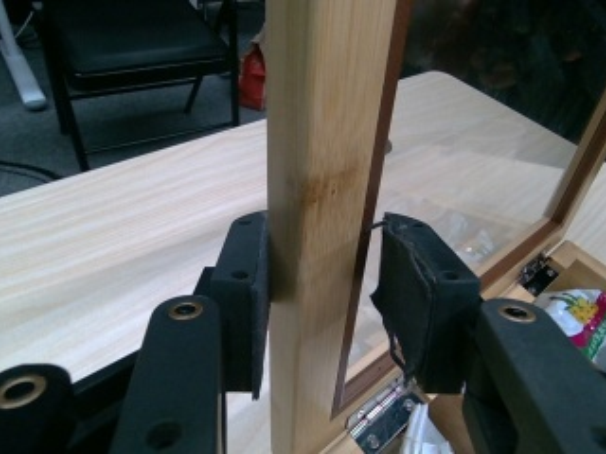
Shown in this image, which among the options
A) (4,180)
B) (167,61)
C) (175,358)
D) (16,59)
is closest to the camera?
(175,358)

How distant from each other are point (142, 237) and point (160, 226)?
0.054 feet

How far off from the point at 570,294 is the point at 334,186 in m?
0.242

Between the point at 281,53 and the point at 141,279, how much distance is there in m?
0.243

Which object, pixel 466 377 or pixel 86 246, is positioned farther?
pixel 86 246

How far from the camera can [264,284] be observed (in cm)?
8.6

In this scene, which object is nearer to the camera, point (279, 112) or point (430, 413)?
point (279, 112)

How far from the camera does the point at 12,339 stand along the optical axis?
234 mm

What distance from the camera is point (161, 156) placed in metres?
0.371

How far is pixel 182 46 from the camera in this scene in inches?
38.17

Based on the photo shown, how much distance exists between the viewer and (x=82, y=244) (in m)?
0.288

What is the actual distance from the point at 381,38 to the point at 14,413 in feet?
0.257

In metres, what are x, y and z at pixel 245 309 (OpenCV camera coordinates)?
(-0.011, 0.015, 0.075)

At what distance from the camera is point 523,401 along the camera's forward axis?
5.5cm

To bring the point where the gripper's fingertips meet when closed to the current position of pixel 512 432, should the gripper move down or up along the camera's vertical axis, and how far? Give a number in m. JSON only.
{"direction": "down", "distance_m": 0.026}

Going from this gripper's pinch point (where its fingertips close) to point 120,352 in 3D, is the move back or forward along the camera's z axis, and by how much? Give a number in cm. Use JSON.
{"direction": "forward", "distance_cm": 12.6}

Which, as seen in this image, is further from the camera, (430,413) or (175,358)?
(430,413)

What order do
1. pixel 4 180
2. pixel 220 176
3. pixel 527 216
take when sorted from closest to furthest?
1. pixel 527 216
2. pixel 220 176
3. pixel 4 180

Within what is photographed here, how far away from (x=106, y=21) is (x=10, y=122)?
0.590 meters

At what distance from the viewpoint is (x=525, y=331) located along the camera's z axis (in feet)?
0.214

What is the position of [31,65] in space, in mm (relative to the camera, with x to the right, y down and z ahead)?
(-1046, -623, 1545)

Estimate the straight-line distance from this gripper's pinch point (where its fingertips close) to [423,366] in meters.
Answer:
0.043

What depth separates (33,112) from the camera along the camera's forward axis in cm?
135.8

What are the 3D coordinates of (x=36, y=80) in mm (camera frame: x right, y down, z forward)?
(-975, -538, 1472)

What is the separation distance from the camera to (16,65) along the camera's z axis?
1.442 metres

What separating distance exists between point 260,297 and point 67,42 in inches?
42.01

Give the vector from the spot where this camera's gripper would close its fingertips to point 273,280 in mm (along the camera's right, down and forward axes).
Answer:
(-14, 5, -21)
